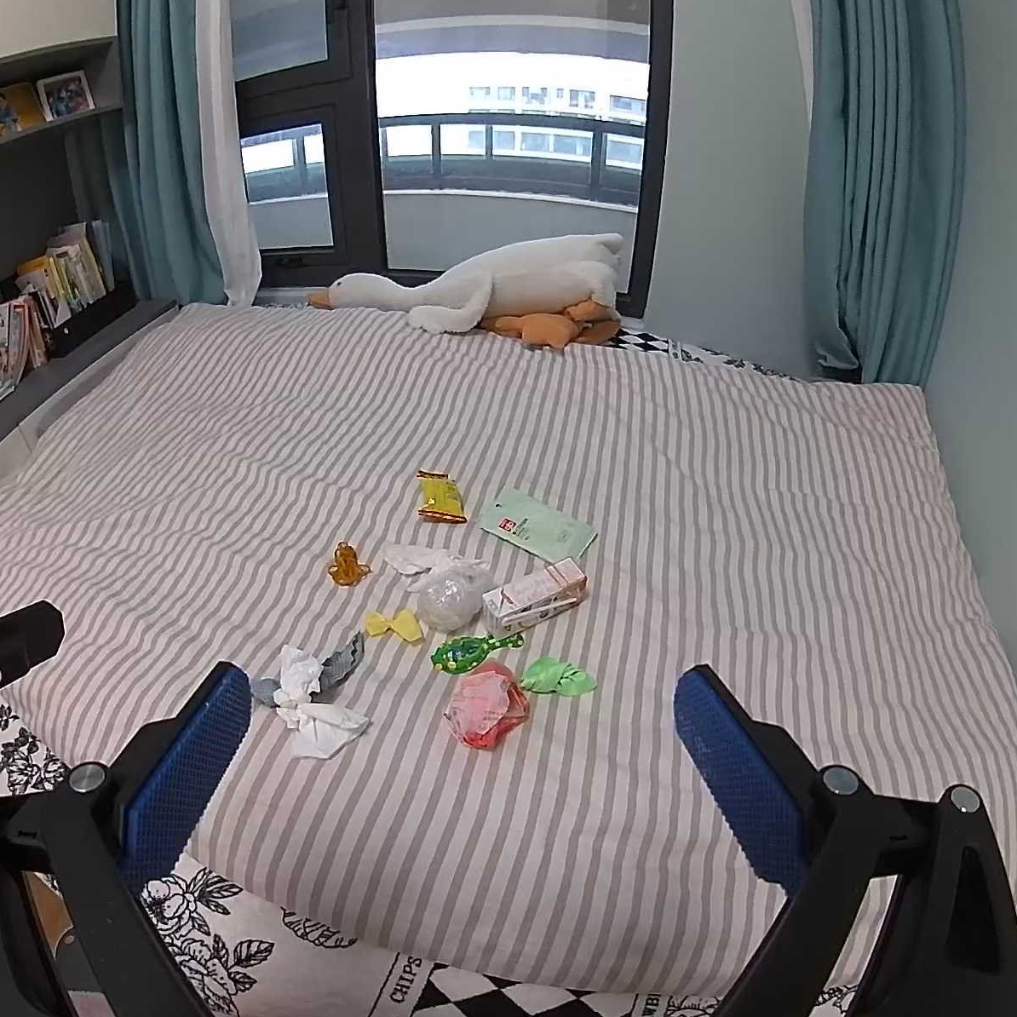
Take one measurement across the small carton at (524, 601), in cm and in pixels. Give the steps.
Real size ~ 12.6 cm
Endpoints: (485, 620), (585, 574)
Size in the image = sqrt((585 - 485)**2 + (620 - 574)**2) = 110 px
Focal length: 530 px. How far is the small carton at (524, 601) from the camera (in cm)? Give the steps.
Distance = focal length * real size / size in the image = 530 * 12.6 / 110 = 60.7 cm
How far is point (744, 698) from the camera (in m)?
0.51
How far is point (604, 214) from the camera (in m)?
1.16
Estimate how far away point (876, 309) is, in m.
0.74
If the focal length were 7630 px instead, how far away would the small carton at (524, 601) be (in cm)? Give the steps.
Distance = focal length * real size / size in the image = 7630 * 12.6 / 110 = 874.0 cm
